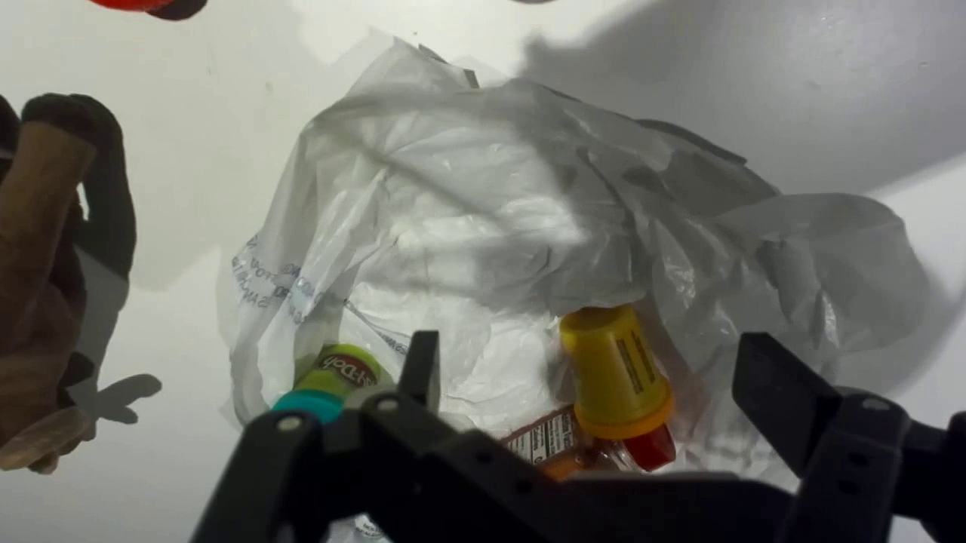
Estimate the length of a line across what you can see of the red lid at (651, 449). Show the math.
Physical size ≈ 2.3 cm
Edge pixels: (632, 457), (672, 441)
Size in the image = √((672 - 632)² + (457 - 441)²) = 43 px
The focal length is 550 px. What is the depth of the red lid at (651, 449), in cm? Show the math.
Distance = focal length · physical size / size in the image = 550 · 2.3 / 43 = 29.4 cm
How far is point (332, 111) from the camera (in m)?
0.208
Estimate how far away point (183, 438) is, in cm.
36.5
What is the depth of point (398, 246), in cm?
27.8
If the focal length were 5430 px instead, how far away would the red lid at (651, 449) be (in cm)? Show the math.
Distance = focal length · physical size / size in the image = 5430 · 2.3 / 43 = 290.4 cm
